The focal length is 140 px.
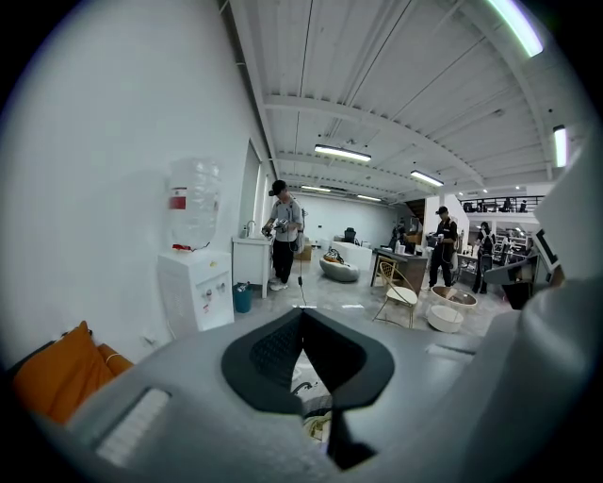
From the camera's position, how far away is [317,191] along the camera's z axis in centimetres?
494.2

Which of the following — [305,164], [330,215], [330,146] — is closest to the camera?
[330,146]

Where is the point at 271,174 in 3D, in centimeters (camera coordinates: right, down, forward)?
(-81.0, -201.9, 425.0)

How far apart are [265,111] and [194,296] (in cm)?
236.3

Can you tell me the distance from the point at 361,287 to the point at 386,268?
2.253 feet

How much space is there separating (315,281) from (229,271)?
2.009 meters

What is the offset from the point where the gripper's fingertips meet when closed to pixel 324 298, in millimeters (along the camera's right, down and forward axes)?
(382, 824, 1799)

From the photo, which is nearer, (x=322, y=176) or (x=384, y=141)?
(x=384, y=141)

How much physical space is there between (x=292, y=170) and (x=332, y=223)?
231.0 cm

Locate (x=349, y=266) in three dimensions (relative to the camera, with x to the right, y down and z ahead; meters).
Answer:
(1.033, 0.582, 2.694)

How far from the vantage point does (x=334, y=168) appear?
3.766 metres

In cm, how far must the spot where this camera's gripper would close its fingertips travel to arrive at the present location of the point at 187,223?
67.7

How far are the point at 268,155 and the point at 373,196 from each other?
149.13 inches

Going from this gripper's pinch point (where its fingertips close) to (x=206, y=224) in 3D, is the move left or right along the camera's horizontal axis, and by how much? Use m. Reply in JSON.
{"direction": "left", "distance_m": 0.452}

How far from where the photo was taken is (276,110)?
1.798 metres

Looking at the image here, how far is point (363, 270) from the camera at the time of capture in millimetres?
3324

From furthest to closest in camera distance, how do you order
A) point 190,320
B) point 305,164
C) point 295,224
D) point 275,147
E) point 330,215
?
1. point 330,215
2. point 305,164
3. point 275,147
4. point 295,224
5. point 190,320

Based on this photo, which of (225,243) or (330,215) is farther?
(330,215)

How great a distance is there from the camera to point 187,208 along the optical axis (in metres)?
0.530

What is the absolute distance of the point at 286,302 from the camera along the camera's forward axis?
1.727m

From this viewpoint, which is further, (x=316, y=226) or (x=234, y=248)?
(x=316, y=226)

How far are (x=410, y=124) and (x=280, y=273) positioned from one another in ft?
10.390

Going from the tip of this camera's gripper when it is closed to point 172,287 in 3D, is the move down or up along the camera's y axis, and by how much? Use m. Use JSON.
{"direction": "down", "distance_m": 0.182}

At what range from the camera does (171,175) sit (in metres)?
0.533

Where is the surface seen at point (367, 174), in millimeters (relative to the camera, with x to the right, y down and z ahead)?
(2100, -1857, 3754)

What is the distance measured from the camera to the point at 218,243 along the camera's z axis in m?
1.320

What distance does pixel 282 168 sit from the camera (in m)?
4.199
